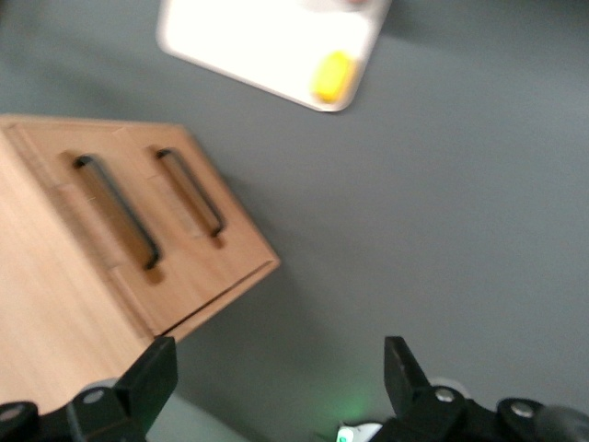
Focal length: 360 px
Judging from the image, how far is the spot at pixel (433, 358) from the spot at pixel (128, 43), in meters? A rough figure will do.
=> 0.83 meters.
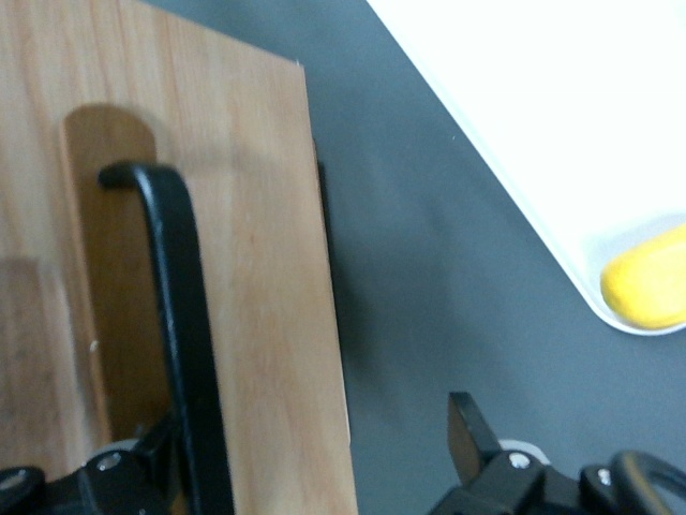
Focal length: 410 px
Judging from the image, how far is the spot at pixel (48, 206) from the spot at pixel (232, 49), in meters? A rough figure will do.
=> 0.11 meters.
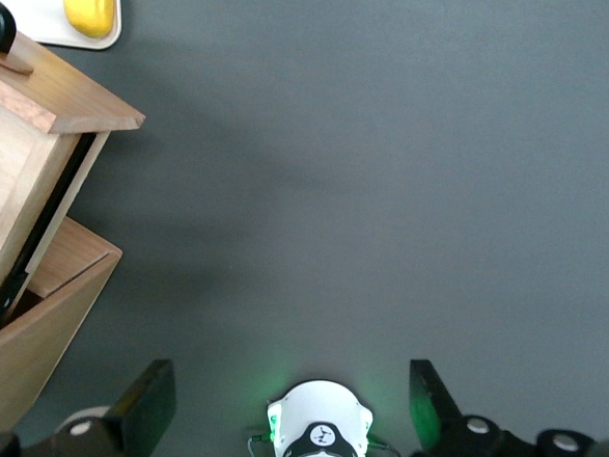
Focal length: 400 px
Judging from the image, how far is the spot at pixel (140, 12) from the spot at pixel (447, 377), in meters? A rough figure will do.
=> 0.74 meters.
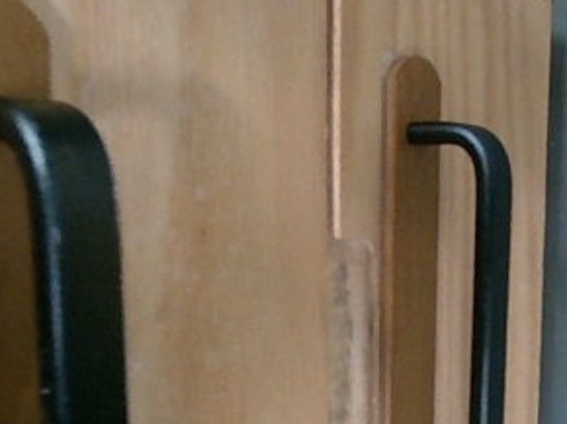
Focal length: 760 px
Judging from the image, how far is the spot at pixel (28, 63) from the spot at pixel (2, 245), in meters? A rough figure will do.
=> 0.04 meters.
